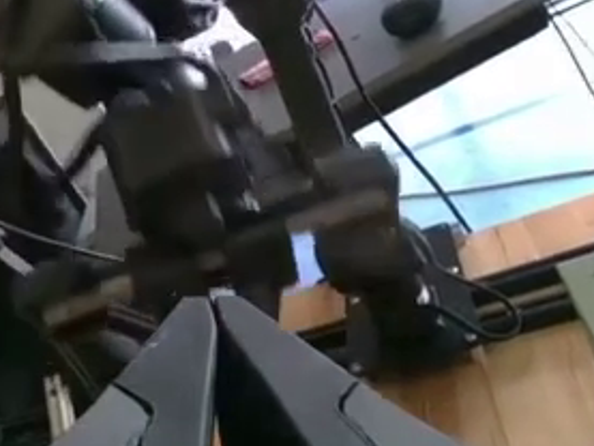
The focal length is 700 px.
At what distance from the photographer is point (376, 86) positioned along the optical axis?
0.97 metres

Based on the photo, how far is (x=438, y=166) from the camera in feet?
9.51

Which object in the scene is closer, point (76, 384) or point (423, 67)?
point (76, 384)

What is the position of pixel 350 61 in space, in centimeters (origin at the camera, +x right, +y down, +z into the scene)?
(7.5, -24.1, 106.0)

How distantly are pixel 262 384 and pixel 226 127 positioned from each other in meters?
0.22

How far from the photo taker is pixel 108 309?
1.081 ft

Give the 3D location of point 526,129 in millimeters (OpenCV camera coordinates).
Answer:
(846, -356, 2839)

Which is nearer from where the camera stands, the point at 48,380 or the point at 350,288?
the point at 350,288

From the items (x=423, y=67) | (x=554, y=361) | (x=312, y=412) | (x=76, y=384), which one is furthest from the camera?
(x=423, y=67)

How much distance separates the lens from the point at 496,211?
2502 mm

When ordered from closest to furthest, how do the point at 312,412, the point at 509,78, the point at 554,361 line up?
the point at 312,412 < the point at 554,361 < the point at 509,78

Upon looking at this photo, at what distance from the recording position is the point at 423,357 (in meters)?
0.69

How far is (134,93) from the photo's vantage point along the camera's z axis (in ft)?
1.01

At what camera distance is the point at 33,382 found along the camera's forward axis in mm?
784

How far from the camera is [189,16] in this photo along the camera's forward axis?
0.36m

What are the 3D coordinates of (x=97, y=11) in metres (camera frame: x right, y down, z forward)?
(-0.091, -0.097, 0.304)

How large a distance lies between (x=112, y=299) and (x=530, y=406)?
0.41 m

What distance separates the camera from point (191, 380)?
0.07 m

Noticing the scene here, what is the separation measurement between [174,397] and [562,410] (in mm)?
578

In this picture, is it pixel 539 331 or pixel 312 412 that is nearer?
pixel 312 412

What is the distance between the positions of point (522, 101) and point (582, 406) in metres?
2.63

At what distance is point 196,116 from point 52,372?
557 millimetres

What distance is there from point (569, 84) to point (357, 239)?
8.539ft
